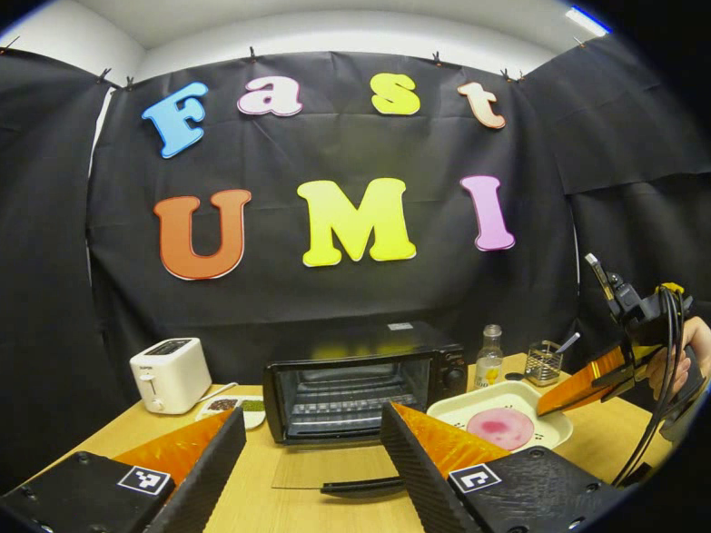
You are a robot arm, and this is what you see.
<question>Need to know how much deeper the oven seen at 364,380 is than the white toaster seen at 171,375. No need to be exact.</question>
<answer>The oven seen at 364,380 is 14 cm farther back.</answer>
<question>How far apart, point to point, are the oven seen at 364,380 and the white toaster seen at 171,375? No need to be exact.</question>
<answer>Around 42 cm, point to point.</answer>
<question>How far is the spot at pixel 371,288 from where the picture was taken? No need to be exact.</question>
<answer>Roughly 82 cm.</answer>
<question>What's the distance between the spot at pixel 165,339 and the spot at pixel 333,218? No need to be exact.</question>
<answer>That's roughly 65 cm.</answer>
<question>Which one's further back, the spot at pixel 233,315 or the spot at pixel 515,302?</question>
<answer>The spot at pixel 515,302 is further.</answer>
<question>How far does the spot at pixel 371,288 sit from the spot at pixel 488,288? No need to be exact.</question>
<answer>Somewhere around 38 cm.</answer>
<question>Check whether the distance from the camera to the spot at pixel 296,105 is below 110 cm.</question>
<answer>yes</answer>
